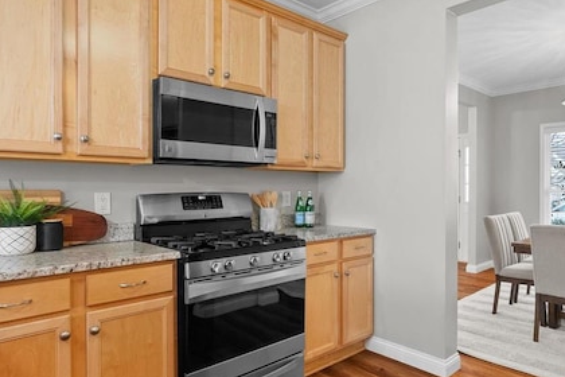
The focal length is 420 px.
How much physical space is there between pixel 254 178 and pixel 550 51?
11.5 ft

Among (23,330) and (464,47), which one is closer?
(23,330)

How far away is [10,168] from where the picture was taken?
87.7 inches

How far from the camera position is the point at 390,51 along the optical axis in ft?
9.59

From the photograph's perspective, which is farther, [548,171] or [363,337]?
[548,171]

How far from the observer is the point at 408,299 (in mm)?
2802

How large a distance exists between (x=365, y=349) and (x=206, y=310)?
1.51m

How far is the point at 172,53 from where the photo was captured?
2.39m

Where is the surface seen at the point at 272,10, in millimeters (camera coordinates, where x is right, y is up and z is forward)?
(-52, 1162, 2777)

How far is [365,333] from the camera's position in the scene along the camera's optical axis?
2.95m

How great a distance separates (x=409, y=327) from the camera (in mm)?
2788

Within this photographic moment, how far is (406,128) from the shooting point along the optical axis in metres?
2.82

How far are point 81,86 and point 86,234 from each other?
76cm

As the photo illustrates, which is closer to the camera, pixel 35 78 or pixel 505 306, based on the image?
pixel 35 78

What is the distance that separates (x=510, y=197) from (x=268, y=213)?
14.4ft

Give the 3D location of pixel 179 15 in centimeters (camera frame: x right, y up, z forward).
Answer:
(-55, 95, 240)

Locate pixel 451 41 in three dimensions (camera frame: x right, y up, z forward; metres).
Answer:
(1.11, 0.96, 2.62)

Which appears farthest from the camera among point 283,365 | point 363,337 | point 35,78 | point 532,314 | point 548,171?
point 548,171

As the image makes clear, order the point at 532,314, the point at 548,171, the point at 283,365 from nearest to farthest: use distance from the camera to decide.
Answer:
the point at 283,365 < the point at 532,314 < the point at 548,171

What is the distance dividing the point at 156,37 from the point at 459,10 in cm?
185

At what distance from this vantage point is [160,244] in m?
2.29

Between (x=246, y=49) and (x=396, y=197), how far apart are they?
1401mm

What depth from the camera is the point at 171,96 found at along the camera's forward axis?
2.33 meters
